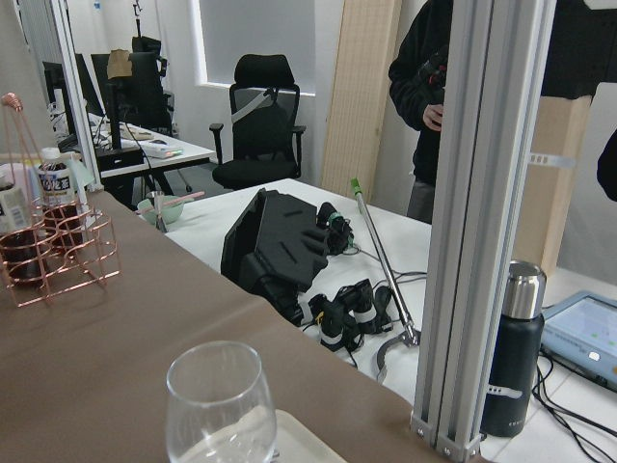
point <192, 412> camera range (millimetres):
275
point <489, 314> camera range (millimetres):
386
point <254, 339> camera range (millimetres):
648
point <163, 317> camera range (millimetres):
703
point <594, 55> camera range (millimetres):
779
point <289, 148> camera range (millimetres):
3221
